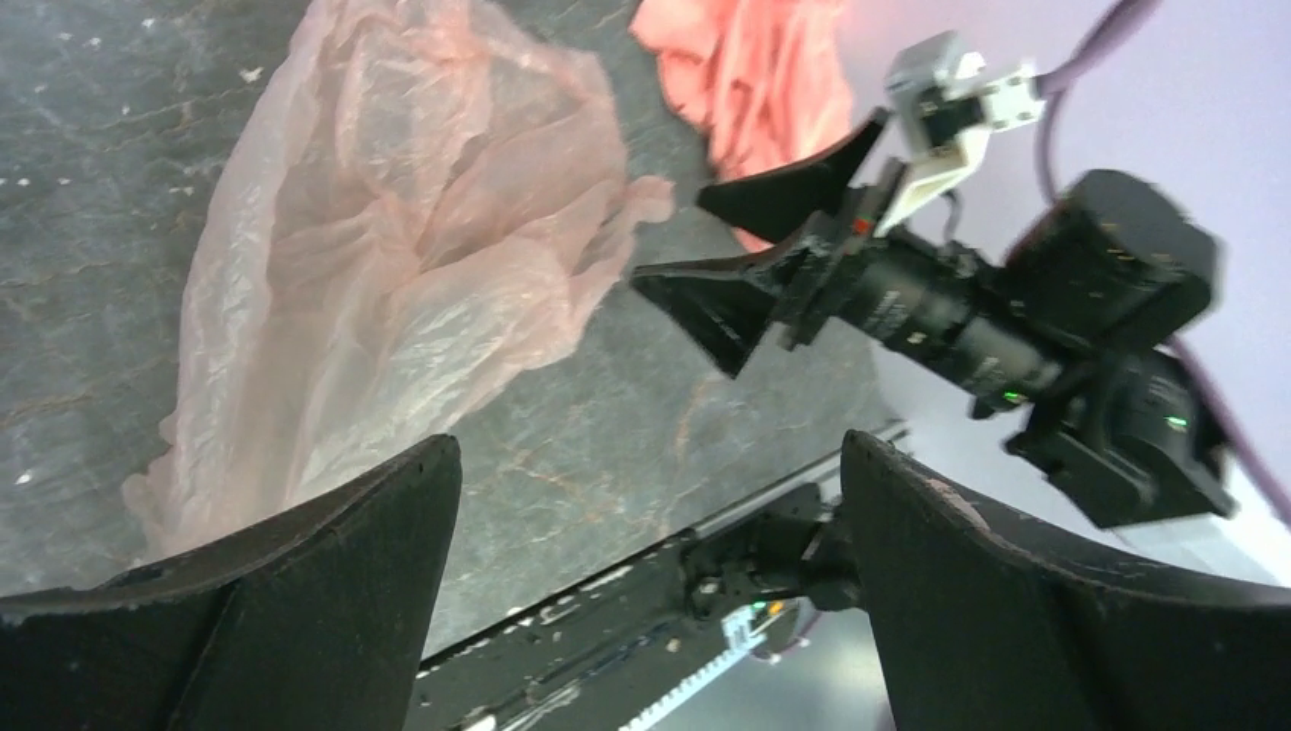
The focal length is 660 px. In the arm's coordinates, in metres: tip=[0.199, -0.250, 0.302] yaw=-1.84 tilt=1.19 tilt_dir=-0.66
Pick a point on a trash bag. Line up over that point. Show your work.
Trash bag: at (428, 206)
Where the gripper would land: (294, 463)
Gap right in the picture ≈ 0.042 m
Gap up in the picture ≈ 0.139 m
Picture right, in the arm's axes = (cos(yaw), sin(yaw)) = (cos(-1.84), sin(-1.84)) = (-0.266, -0.964)
Picture up, in the arm's axes = (-sin(yaw), cos(yaw)) = (0.964, -0.266)
Move = gap right * picture right + gap up * picture up = 0.042 * (-0.266, -0.964) + 0.139 * (0.964, -0.266) = (0.123, -0.077) m
Target = tip + move = (0.199, -0.250) + (0.123, -0.077) = (0.322, -0.327) m
Length of the move = sqrt(0.123^2 + (-0.077)^2) = 0.145 m
Lined up before the move (within 0.02 m)? 0.145 >= 0.02, so no
